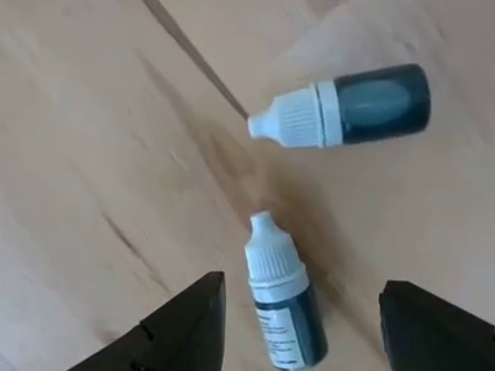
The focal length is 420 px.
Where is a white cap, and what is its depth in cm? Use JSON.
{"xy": [279, 281], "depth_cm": 12.2}
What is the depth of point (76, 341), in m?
0.145
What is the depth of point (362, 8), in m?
0.120
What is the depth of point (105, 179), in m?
0.132
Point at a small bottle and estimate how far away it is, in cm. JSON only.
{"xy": [367, 106], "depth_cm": 10.9}
